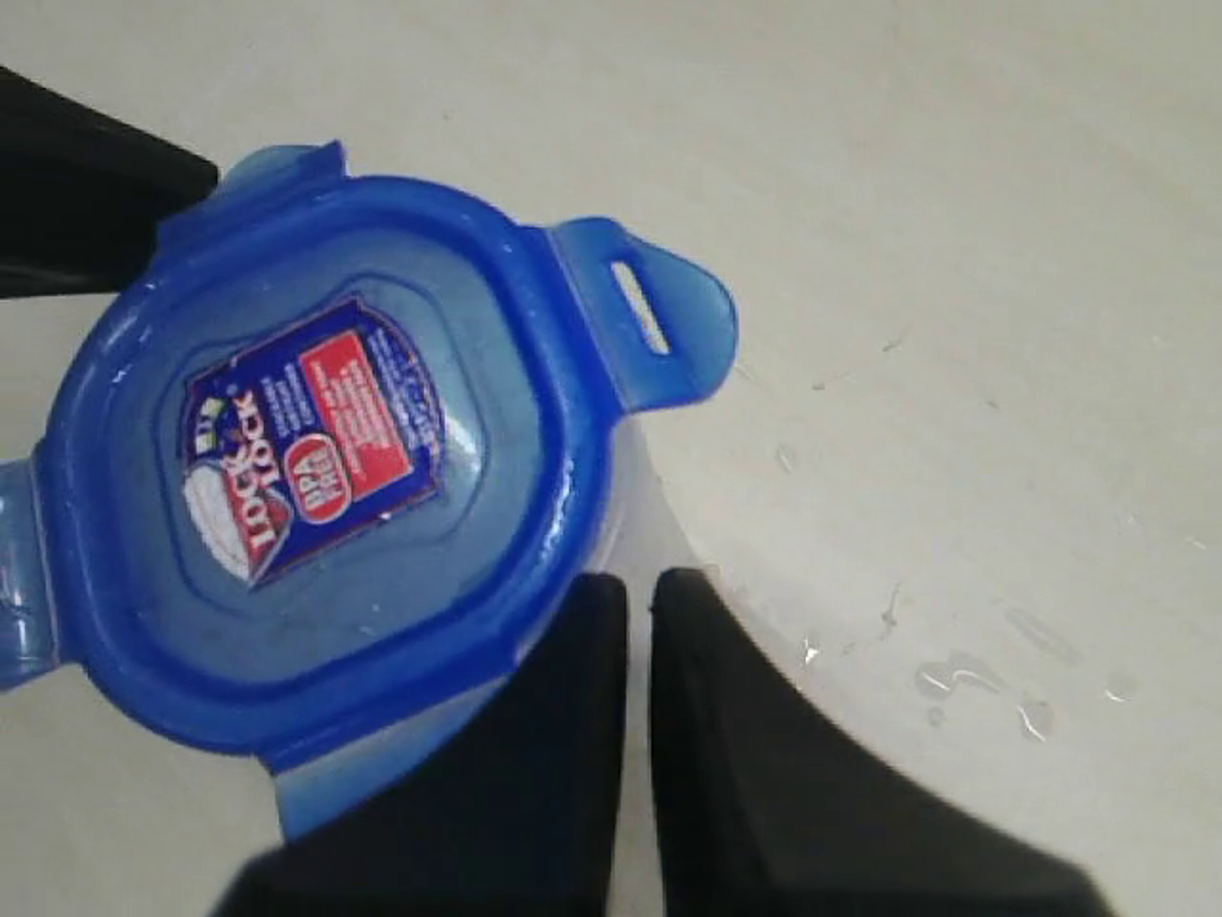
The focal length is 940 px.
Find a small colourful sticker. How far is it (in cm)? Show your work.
Position in the image: (316, 428)
Endpoints: (187, 501), (427, 376)
Apparent size = √((427 − 187)² + (501 − 376)²) = 271 px
True size ≈ 3.9 cm
Depth = focal length × true size ÷ apparent size = 940 × 3.9 ÷ 271 = 13.5 cm
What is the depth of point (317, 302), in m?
0.139
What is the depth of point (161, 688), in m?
0.129
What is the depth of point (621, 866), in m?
0.269
